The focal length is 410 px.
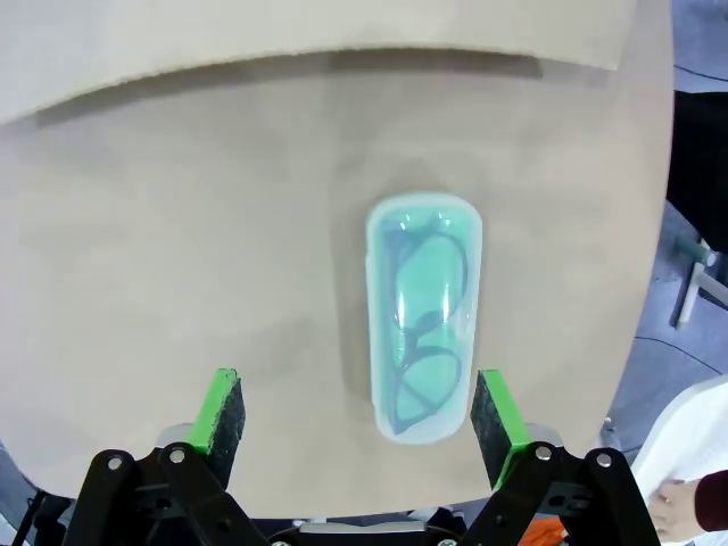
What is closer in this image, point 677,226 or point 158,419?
point 158,419

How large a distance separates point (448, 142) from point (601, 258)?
133mm

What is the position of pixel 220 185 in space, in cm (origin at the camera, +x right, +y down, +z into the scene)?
(-7.8, -5.1, 20.8)

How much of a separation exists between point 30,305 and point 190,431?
0.228 m

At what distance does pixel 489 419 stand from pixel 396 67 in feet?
0.557

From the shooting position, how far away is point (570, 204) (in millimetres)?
226

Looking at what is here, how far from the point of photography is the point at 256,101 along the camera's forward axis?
19.2 cm

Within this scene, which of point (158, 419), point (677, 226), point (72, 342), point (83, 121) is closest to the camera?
point (83, 121)

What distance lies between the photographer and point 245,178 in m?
0.207

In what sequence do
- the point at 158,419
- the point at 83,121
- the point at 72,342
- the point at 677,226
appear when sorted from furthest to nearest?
the point at 677,226
the point at 158,419
the point at 72,342
the point at 83,121

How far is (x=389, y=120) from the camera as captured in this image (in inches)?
7.92

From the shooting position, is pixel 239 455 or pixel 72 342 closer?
pixel 72 342

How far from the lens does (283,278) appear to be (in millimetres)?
233

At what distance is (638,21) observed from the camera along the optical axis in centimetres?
17.8

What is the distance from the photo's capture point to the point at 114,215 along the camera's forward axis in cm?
20.8

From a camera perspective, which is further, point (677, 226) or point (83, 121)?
point (677, 226)

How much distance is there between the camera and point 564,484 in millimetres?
86

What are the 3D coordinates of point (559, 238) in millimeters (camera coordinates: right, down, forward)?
(121, -27, 235)

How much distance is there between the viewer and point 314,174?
0.210 m

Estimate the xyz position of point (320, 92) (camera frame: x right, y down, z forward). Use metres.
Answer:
(-0.023, -0.096, 0.193)

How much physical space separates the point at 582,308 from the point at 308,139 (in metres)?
0.211

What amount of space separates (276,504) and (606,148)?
37.6 centimetres

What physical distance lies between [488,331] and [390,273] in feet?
0.287
